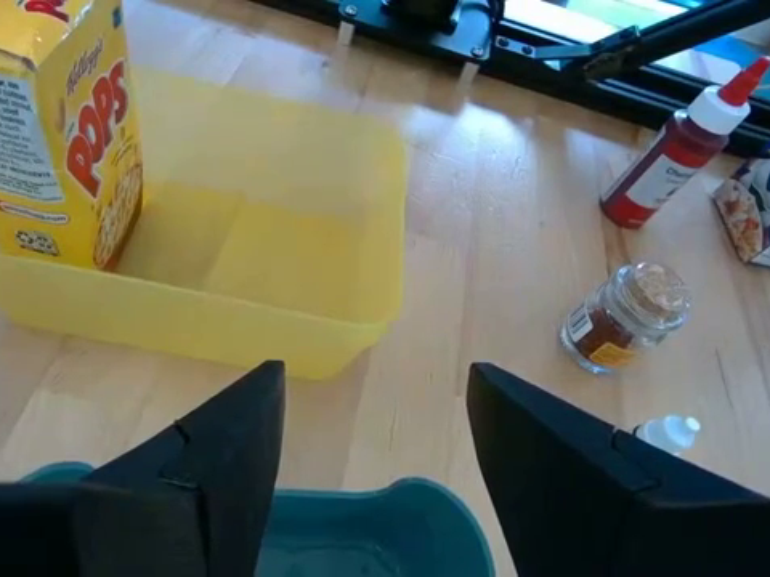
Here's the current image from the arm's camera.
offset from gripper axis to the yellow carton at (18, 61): 10.4 cm to the left, 6.8 cm up.
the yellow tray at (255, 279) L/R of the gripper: Left.
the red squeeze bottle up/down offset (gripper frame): 4.1 cm up.
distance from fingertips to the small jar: 19.9 cm.
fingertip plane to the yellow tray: 16.9 cm.
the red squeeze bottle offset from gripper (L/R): 20.7 cm to the right.
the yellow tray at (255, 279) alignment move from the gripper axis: 4.9 cm to the left, 3.3 cm down.
